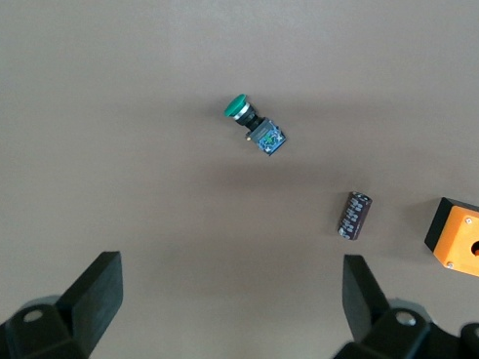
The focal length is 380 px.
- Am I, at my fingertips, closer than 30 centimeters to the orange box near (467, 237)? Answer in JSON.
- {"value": false}
